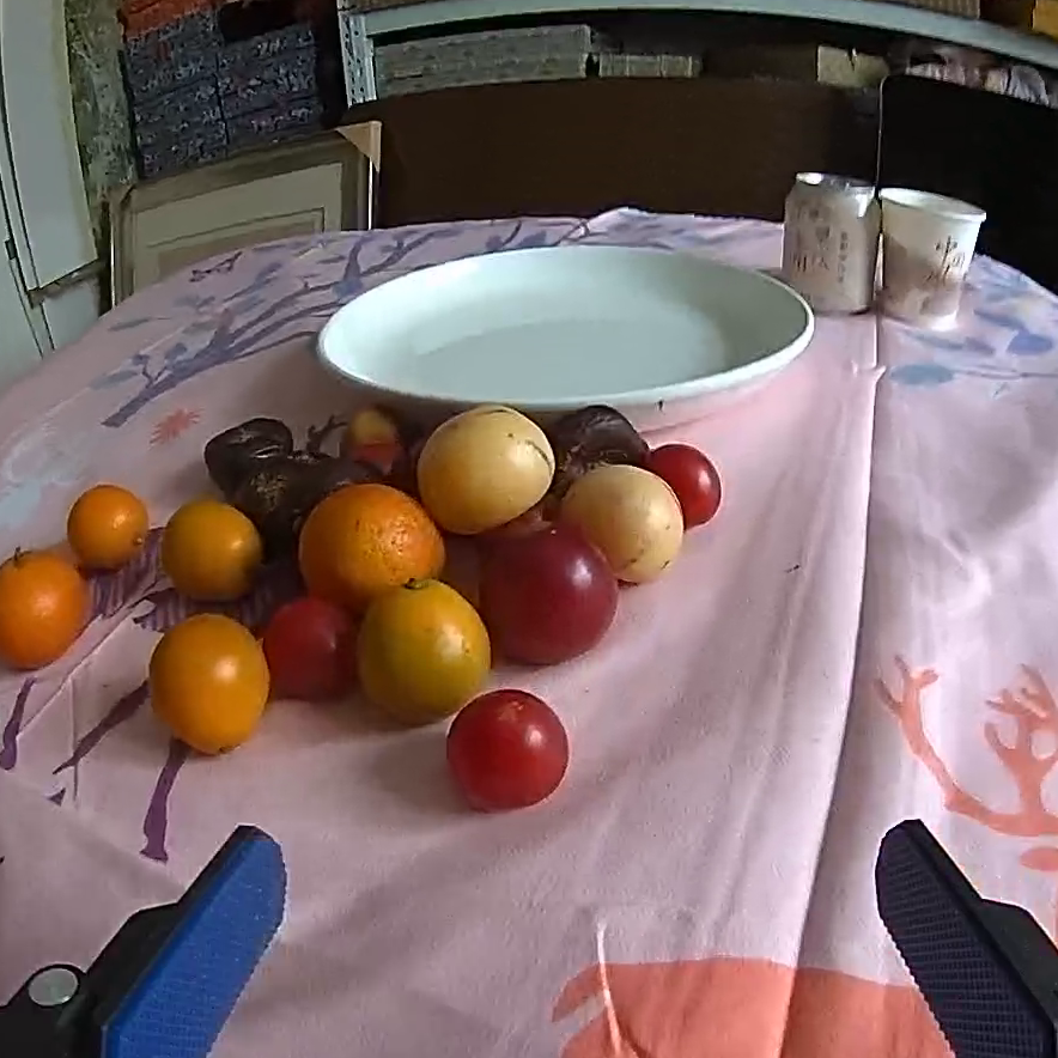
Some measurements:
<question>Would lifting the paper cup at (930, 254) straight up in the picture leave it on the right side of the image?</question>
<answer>Yes.</answer>
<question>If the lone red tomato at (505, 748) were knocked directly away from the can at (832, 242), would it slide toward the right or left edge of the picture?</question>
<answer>Left.</answer>
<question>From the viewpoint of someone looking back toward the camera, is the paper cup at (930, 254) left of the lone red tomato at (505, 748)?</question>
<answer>Yes.</answer>
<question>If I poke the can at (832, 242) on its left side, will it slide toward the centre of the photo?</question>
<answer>No.</answer>
